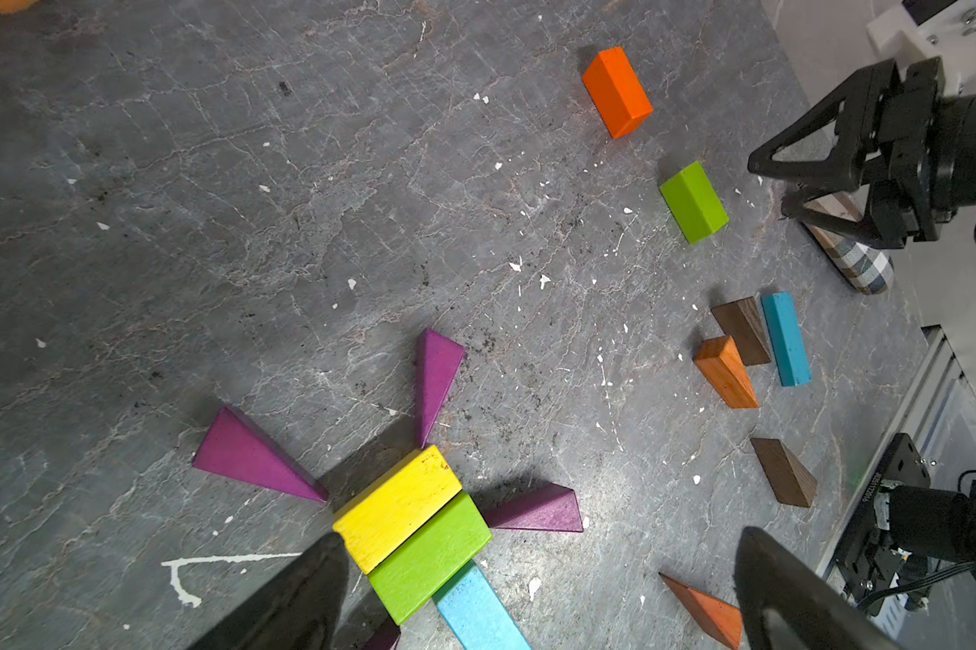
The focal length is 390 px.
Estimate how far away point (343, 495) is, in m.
0.219
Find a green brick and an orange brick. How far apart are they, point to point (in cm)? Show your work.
Green brick: at (689, 193), depth: about 34.6 cm
Orange brick: at (611, 81), depth: about 32.9 cm
Gap in the image plane: about 11.0 cm
Depth gap = 34.6 - 32.9 = 1.7 cm
Distance = sqrt(gap in the image plane^2 + depth gap^2) = sqrt(11.0^2 + 1.7^2) = 11.1 cm
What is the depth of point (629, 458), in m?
0.304
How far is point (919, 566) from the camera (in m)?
0.433
